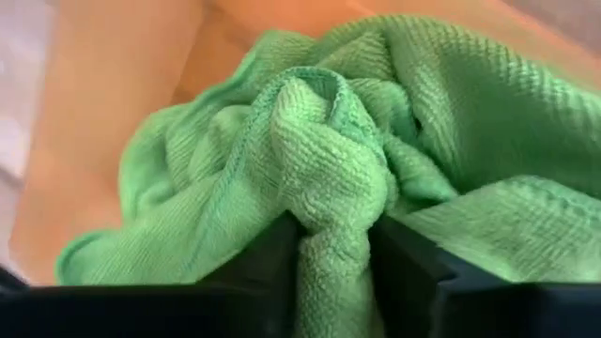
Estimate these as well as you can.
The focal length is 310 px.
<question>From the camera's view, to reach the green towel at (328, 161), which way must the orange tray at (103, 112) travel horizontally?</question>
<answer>Right.</answer>
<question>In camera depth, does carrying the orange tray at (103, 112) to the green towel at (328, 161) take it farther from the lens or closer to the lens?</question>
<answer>Closer.</answer>
